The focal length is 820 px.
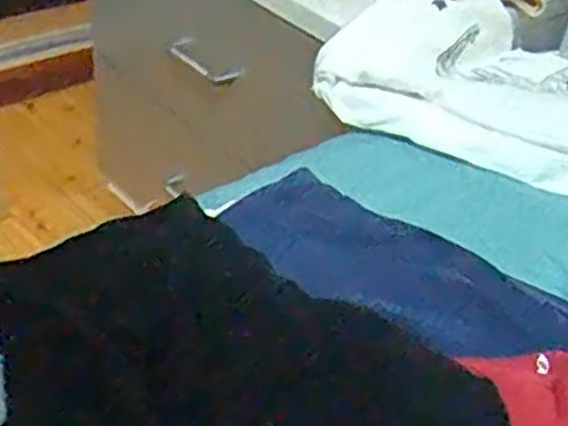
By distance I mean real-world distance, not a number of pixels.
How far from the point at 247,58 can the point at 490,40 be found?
270mm

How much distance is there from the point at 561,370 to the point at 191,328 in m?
0.168

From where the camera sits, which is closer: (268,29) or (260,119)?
(268,29)

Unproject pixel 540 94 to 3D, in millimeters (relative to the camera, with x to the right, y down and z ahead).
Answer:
(241, -111, 763)

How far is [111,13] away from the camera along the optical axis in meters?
1.136

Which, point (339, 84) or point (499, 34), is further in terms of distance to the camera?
point (499, 34)

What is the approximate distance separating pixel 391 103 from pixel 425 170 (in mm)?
66

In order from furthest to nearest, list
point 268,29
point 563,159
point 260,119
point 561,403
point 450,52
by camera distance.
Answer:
point 260,119 → point 268,29 → point 450,52 → point 563,159 → point 561,403

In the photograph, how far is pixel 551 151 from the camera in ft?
2.188

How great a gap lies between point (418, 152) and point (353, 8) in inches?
9.32

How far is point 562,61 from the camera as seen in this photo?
0.818 metres

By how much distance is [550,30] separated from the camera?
0.900 m

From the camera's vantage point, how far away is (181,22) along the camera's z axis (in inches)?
40.08

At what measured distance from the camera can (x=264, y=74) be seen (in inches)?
36.57

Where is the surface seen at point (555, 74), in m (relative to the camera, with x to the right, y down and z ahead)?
(0.267, -0.136, 0.802)

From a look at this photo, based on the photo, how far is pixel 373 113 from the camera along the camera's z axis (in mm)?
702

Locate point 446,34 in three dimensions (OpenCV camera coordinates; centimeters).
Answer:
(15.8, -17.4, 79.9)

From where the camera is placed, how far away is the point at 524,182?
2.174 feet

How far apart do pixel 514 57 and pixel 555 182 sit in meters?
0.246

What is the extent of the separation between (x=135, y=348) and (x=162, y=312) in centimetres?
2.8

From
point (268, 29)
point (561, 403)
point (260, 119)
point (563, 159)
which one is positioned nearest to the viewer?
point (561, 403)

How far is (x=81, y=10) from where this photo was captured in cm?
119.4

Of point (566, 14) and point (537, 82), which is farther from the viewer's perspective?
point (566, 14)
